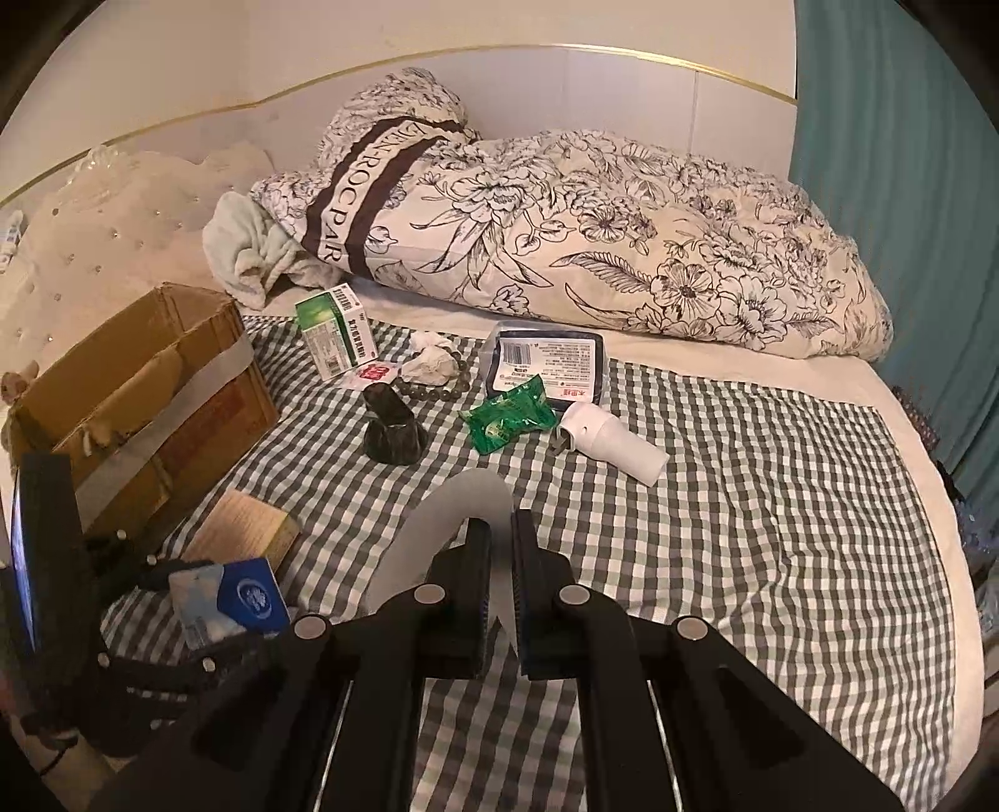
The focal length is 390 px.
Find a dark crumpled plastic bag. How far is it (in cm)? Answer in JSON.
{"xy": [394, 430], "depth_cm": 30.5}
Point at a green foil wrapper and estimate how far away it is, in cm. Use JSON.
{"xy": [509, 415], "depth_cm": 34.5}
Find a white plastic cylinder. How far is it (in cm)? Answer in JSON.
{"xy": [615, 440], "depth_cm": 31.4}
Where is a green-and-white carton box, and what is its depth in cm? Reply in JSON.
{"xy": [338, 333], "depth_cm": 40.5}
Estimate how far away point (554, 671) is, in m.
0.06
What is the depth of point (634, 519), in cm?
28.3
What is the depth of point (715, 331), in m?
0.47
